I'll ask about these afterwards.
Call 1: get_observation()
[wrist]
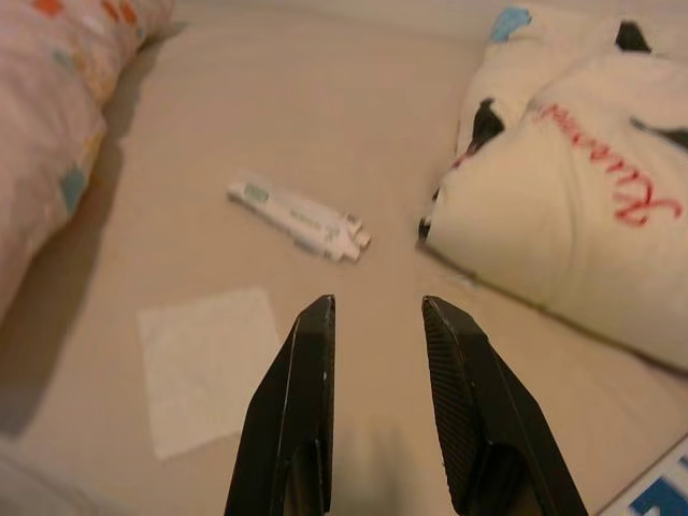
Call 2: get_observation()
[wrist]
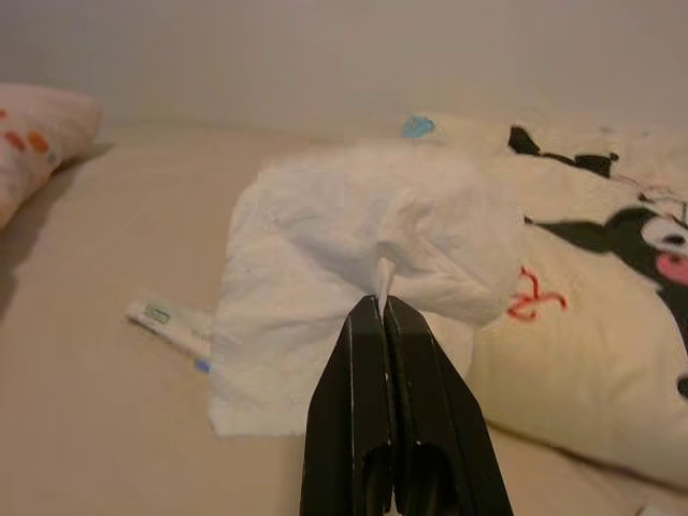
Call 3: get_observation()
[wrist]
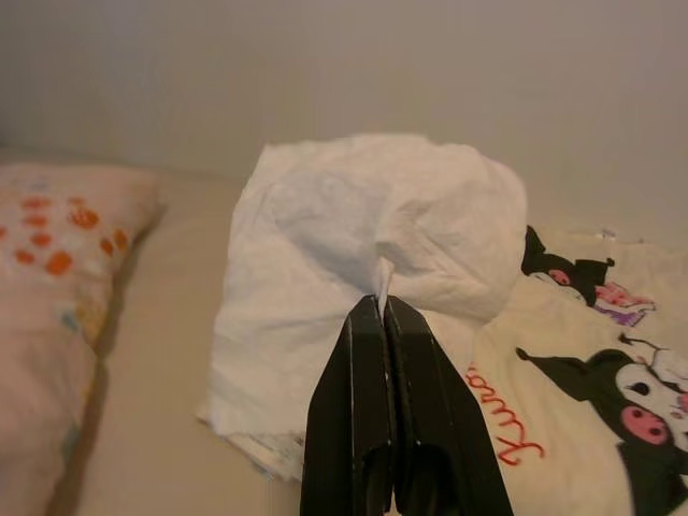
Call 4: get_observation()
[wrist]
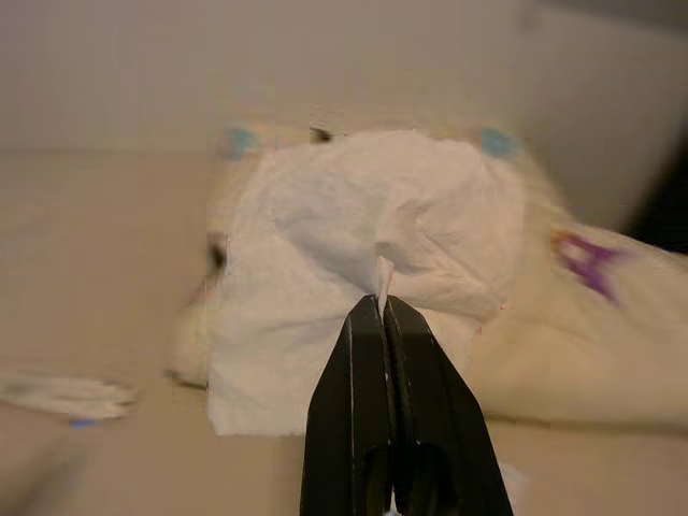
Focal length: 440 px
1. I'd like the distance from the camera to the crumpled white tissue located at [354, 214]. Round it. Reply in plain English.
In this image, the depth of the crumpled white tissue located at [354, 214] is roughly 13 cm.
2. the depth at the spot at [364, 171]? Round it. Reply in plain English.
The z-distance from the camera to the spot at [364, 171] is 14 cm.
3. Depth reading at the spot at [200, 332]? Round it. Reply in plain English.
Seen from the camera, the spot at [200, 332] lies at a depth of 51 cm.
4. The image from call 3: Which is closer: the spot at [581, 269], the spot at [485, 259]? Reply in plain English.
Between the spot at [581, 269] and the spot at [485, 259], the one more in the foreground is the spot at [485, 259].
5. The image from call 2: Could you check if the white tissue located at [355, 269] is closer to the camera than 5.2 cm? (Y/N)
N.
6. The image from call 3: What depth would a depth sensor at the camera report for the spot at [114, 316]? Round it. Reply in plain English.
The range from the camera to the spot at [114, 316] is 61 cm.
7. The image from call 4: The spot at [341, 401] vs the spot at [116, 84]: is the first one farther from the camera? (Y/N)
N.
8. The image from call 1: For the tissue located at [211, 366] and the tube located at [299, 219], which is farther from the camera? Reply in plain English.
Of the two, the tissue located at [211, 366] and the tube located at [299, 219], the farther is the tube.
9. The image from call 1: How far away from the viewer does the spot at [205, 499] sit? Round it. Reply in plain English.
The spot at [205, 499] lies at roughly 27 cm from the camera.
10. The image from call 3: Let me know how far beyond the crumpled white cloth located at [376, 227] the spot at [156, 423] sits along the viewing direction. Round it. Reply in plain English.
Behind the crumpled white cloth located at [376, 227], at a greater camera distance, sits the spot at [156, 423], by 38 cm.
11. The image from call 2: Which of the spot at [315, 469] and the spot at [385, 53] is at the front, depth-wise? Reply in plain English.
Between the spot at [315, 469] and the spot at [385, 53], the lens is nearest to the spot at [315, 469].
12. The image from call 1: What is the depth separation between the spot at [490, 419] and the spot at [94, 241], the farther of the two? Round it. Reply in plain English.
The additional distance from the camera to the spot at [94, 241], beyond the spot at [490, 419], is 31 cm.
